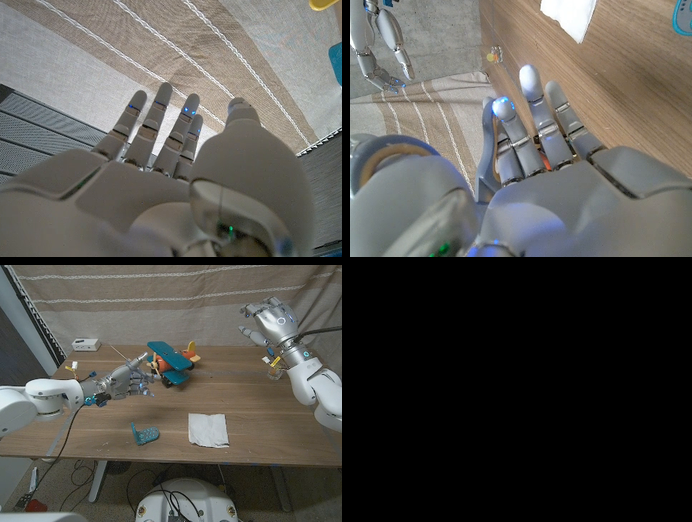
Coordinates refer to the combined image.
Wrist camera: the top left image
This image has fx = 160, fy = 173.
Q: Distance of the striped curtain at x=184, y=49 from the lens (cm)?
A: Estimated at 51.5 centimetres.
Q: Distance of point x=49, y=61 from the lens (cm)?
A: Estimated at 51.2 centimetres.
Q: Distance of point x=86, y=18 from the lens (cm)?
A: Estimated at 45.1 centimetres.
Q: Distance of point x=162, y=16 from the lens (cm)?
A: Estimated at 45.9 centimetres.
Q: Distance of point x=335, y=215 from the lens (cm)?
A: Estimated at 143.3 centimetres.
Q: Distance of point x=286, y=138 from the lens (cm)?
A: Estimated at 82.7 centimetres.
